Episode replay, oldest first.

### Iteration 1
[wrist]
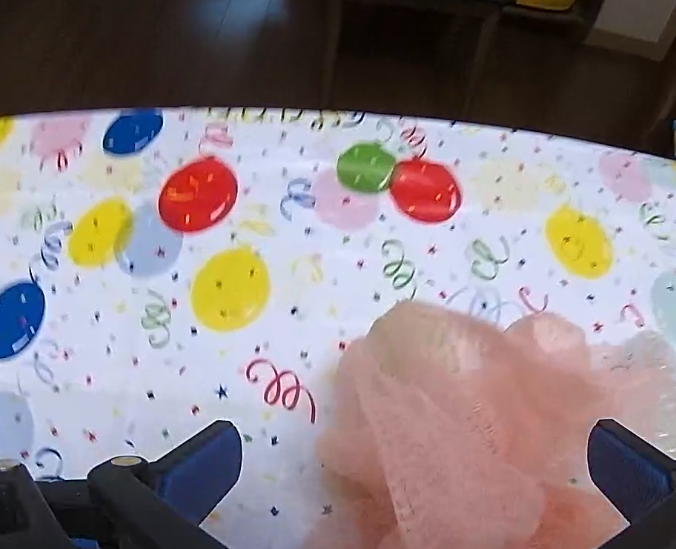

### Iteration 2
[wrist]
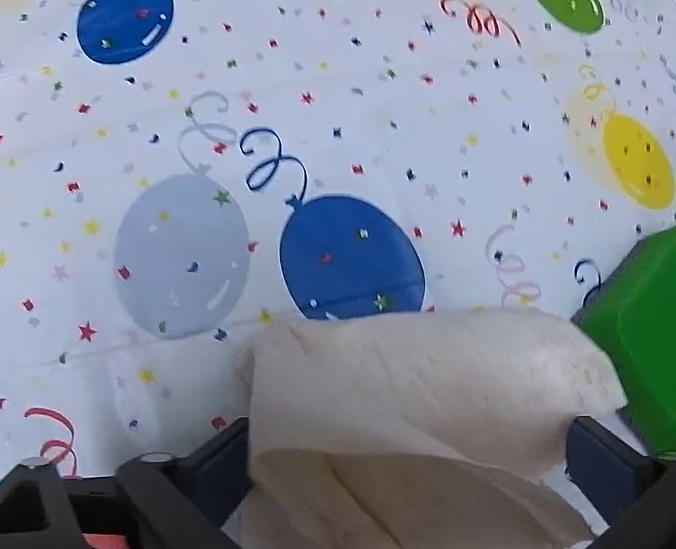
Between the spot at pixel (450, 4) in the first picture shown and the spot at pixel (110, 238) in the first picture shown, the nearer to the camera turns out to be the spot at pixel (110, 238) in the first picture shown.
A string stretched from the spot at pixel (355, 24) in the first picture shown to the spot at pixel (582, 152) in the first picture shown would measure 55.4 inches.
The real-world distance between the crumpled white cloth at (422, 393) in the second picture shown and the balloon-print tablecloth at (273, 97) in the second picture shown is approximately 4.4 inches.
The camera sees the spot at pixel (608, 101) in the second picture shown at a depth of 8.4 inches.
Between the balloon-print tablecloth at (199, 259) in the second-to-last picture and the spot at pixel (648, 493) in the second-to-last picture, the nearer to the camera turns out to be the spot at pixel (648, 493) in the second-to-last picture.
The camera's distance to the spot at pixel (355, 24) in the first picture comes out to 61.5 inches.
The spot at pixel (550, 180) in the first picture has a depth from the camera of 12.3 inches.
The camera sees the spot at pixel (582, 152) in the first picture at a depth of 13.0 inches.
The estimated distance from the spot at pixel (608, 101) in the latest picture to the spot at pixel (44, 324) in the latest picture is 9.2 inches.
